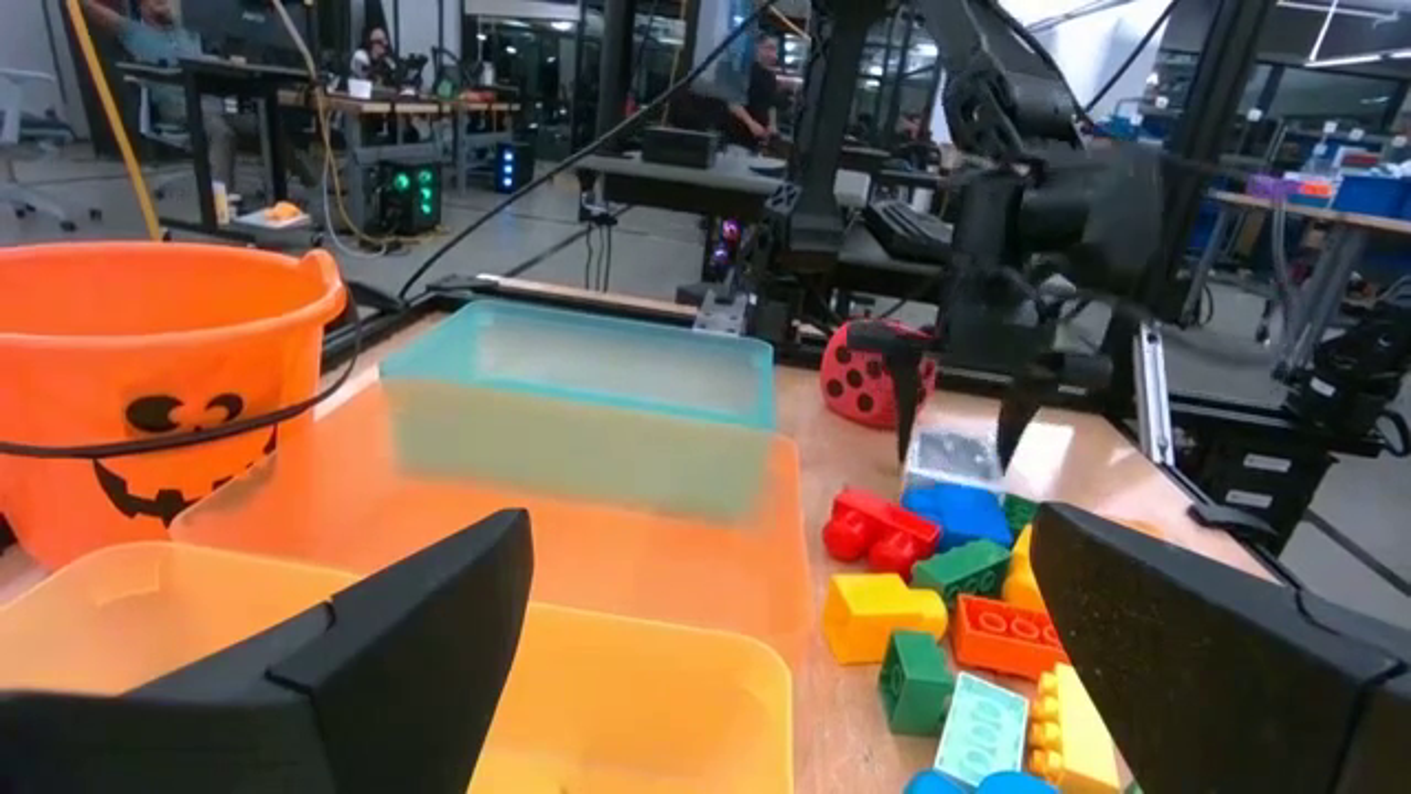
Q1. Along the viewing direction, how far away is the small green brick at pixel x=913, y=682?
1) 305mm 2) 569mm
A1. 1

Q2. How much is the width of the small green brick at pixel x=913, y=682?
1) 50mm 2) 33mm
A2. 2

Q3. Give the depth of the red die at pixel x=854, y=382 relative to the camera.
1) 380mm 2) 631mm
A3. 2

